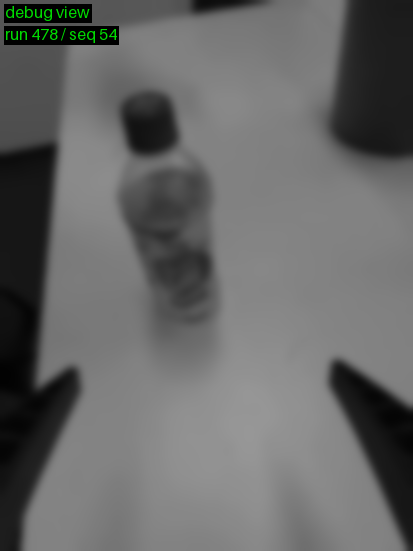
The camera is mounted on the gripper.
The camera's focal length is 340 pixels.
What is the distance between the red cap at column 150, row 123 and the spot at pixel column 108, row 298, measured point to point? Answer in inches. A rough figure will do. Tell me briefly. roughly 8 inches
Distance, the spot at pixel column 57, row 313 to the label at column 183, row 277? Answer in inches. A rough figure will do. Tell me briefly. Roughly 6 inches in a straight line.
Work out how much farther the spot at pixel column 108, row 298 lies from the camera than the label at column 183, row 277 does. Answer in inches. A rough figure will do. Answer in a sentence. It's 3 inches deeper.
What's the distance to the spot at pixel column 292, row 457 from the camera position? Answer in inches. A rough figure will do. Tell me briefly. Maybe 10 inches.
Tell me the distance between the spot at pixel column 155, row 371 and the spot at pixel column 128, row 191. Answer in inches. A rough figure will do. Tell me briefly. Close to 7 inches.
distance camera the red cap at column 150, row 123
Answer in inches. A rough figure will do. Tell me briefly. Estimated at 7 inches.
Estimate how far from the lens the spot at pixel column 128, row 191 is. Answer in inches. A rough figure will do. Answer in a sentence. That's 8 inches.
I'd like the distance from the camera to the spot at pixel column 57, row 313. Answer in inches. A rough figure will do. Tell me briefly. Around 14 inches.
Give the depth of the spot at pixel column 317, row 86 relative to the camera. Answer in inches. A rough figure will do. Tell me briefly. Somewhere near 23 inches.
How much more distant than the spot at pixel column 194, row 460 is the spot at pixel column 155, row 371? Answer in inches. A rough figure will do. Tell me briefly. Around 2 inches deeper.
